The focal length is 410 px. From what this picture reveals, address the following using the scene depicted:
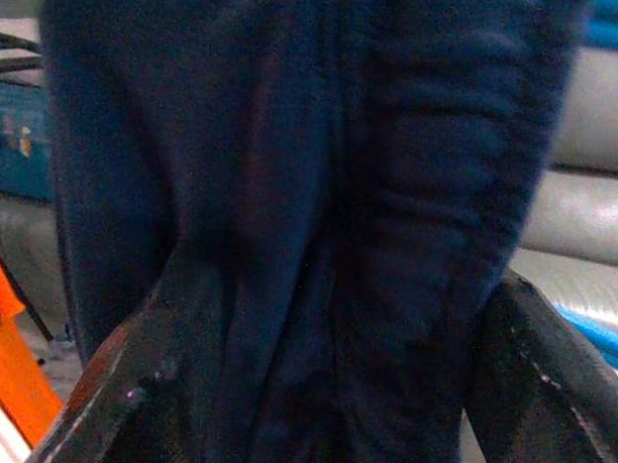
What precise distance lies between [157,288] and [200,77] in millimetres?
43

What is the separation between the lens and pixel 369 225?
0.083m

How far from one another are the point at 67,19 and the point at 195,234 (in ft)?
0.160

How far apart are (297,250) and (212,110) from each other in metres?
0.034

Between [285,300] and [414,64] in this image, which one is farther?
[285,300]

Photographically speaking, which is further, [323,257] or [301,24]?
[323,257]

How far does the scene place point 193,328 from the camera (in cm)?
7.1

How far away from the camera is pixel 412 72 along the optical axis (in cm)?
7.1

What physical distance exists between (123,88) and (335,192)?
0.161 ft

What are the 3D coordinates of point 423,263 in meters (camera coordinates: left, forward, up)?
(-0.021, 0.076, -0.006)

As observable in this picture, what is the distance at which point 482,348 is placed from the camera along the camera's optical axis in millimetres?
78

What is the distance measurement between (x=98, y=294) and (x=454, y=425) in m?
0.085

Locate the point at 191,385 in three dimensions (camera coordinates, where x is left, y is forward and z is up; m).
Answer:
(0.021, 0.072, -0.027)

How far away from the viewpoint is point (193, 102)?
83 mm

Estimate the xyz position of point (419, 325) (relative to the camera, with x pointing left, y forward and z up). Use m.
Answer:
(-0.021, 0.079, -0.018)

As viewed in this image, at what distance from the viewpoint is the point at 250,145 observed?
0.082 m

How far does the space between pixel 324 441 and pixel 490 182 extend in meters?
0.077

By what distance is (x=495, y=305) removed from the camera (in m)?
0.075

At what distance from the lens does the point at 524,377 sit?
0.065 metres

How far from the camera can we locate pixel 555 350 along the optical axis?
6.3 centimetres

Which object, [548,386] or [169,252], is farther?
[169,252]
